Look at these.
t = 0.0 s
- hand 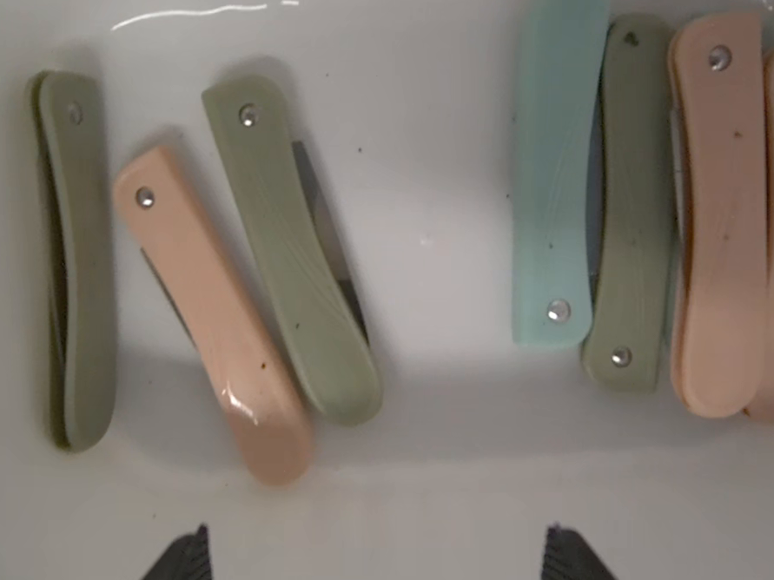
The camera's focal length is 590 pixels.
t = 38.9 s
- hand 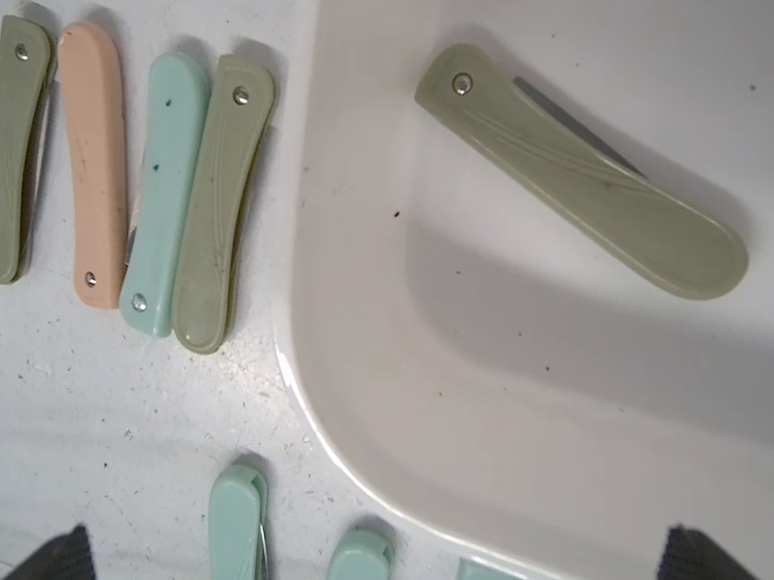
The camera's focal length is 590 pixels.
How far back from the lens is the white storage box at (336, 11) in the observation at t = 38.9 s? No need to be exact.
0.13 metres

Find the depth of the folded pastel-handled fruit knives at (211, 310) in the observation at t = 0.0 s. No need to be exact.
0.17 metres

